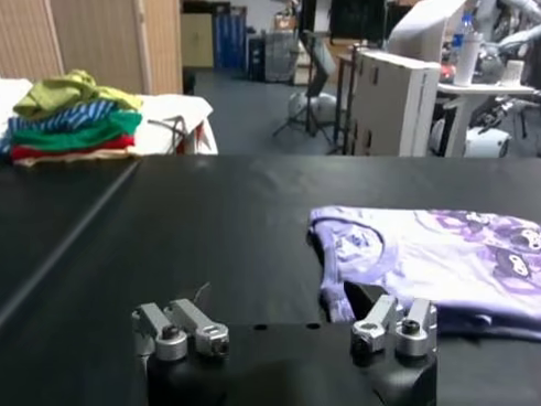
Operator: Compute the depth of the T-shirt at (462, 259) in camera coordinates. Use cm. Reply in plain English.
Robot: Depth: 36.9 centimeters.
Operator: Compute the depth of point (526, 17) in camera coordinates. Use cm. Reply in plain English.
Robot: Depth: 254.4 centimeters.
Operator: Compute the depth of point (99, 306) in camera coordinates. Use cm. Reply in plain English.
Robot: Depth: 34.5 centimeters.
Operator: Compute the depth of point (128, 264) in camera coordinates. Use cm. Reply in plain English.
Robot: Depth: 40.5 centimeters.
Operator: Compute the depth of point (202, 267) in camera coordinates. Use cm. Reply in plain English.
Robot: Depth: 40.3 centimeters.
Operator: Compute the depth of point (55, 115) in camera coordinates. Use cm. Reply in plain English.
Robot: Depth: 70.5 centimeters.
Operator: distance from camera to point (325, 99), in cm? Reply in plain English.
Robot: About 368.3 centimeters.
